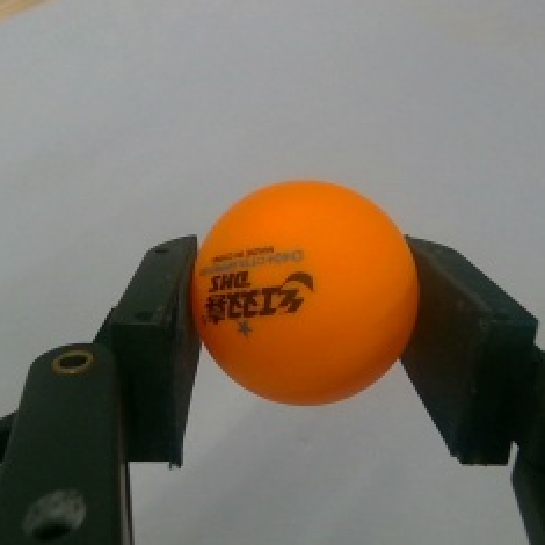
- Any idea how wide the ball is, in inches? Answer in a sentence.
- In reality, the ball is 1.5 inches wide.
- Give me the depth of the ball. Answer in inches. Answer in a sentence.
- The z-distance from the camera to the ball is 3.2 inches.
